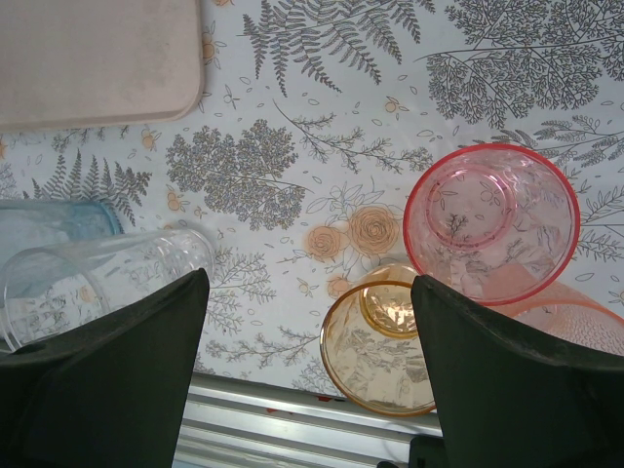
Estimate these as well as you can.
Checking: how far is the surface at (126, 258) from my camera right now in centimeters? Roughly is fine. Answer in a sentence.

The depth is 26 centimeters.

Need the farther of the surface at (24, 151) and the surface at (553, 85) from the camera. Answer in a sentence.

The surface at (24, 151) is more distant.

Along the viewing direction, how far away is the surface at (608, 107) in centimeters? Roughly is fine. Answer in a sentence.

I'd say 25 centimeters.

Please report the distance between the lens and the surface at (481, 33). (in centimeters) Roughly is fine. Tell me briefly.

Roughly 26 centimeters.

